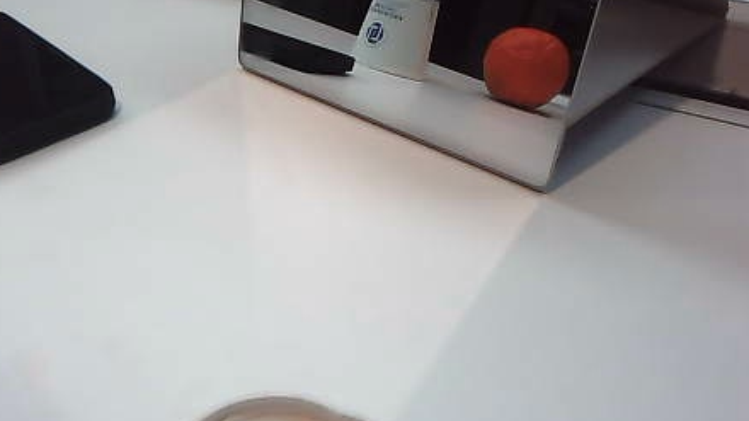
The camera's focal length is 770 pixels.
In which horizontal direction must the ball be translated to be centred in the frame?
left
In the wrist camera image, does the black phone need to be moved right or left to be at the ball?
right
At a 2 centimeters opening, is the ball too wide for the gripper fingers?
yes
